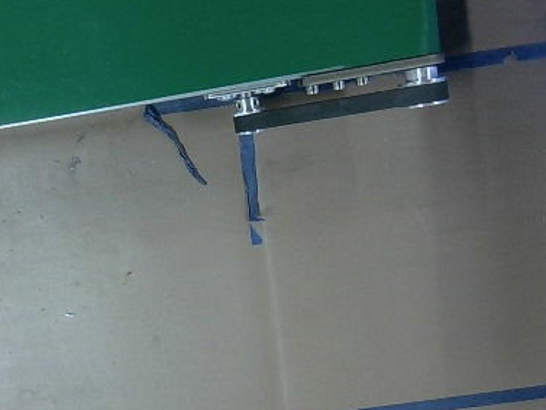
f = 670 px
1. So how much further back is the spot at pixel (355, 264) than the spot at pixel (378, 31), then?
The spot at pixel (355, 264) sits 9.3 cm further back.
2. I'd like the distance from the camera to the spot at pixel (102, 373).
It's 47.6 cm away.
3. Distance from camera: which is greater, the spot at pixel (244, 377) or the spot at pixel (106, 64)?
The spot at pixel (244, 377) is the farther one.
